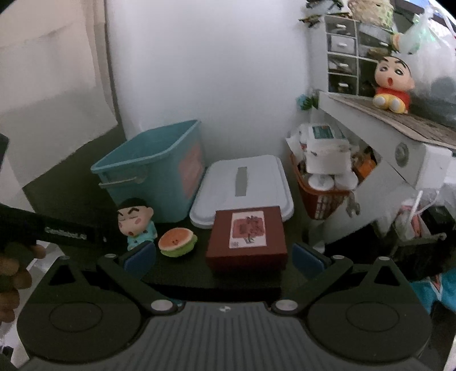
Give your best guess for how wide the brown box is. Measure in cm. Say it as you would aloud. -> ten centimetres
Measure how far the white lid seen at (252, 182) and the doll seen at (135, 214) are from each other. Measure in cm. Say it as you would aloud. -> twenty-six centimetres
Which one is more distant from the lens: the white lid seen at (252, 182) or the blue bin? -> the white lid
